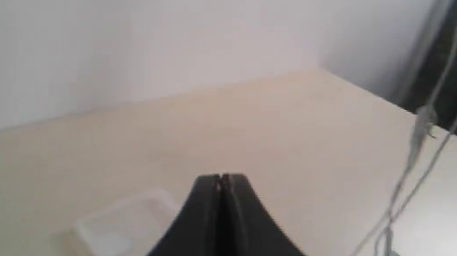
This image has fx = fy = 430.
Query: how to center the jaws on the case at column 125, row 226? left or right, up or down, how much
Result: 10.5 cm left, then 24.7 cm down.
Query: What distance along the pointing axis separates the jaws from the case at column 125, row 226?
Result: Approximately 31.1 cm.
